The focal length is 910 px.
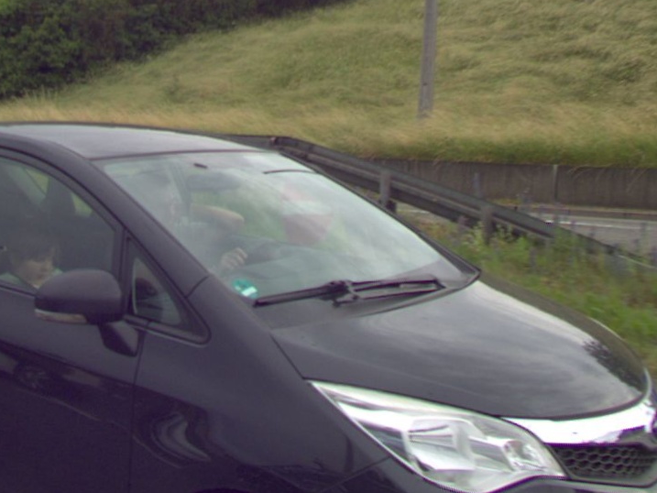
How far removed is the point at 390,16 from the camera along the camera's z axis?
35.4 meters

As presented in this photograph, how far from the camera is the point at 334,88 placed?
28.4 metres

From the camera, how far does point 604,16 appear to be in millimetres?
31029

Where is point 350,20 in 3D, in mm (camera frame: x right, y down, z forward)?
(866, -8618, 36048)

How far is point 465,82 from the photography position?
90.6 feet

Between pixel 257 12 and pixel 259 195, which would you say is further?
pixel 257 12

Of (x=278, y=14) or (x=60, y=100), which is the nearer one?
(x=60, y=100)

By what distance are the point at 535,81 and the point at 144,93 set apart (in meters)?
13.3

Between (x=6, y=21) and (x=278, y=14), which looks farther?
(x=278, y=14)

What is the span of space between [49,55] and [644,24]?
2145cm

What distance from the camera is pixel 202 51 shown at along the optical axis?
3593cm

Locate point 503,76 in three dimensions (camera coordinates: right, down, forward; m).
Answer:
(5.01, -4.89, 27.96)

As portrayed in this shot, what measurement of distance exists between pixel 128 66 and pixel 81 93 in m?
3.47

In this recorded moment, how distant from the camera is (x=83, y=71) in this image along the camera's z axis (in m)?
37.0

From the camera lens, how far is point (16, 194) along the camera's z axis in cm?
413

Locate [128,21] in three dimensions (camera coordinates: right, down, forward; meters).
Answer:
(-8.41, -9.23, 37.47)

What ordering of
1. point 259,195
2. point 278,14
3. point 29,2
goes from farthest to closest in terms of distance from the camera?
1. point 278,14
2. point 29,2
3. point 259,195

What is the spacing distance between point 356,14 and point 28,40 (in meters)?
13.6

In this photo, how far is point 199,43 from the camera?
37.5 metres

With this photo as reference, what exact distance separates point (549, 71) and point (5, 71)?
21.4 metres

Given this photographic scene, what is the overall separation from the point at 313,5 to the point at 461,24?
9.63m

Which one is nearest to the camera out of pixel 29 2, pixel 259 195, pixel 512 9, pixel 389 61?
pixel 259 195

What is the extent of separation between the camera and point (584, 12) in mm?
31934
